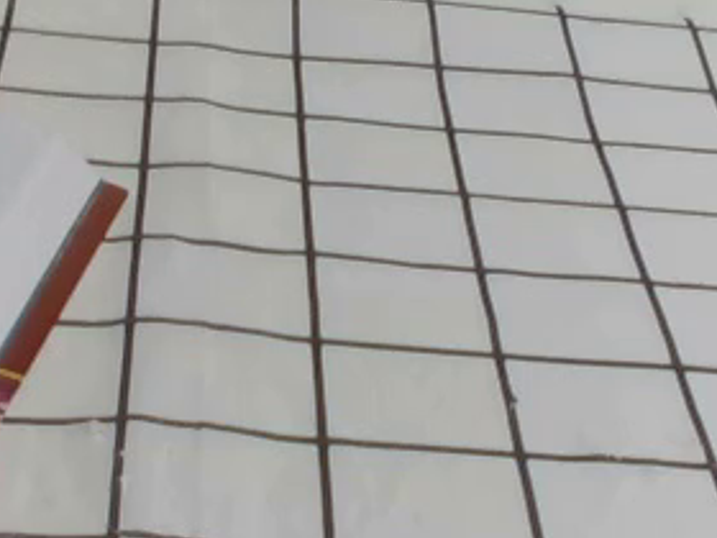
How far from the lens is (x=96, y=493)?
1.101 feet

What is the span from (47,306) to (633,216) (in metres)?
0.183

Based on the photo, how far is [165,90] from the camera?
0.488 meters

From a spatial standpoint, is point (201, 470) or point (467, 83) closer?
point (201, 470)

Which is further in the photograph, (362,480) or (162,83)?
(162,83)

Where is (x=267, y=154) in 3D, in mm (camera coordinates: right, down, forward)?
(-27, -34, 466)

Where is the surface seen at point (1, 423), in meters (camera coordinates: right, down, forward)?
(-0.081, 0.035, 0.349)

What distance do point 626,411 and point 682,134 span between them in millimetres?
154

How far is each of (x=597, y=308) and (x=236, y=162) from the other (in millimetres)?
114

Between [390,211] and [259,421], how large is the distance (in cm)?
10.7

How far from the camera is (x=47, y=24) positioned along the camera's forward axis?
510 mm

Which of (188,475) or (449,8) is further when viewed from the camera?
(449,8)

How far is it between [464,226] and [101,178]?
104 mm

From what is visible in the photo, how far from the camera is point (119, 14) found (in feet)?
1.719

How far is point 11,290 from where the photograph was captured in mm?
387

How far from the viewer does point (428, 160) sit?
479 mm

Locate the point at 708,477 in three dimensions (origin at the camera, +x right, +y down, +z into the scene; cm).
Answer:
(8.4, 5.1, 37.6)

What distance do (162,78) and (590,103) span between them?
0.463ft

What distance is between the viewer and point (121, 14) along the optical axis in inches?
20.64

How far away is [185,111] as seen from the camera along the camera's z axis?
48.0 centimetres

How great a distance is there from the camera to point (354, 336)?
40.0 centimetres
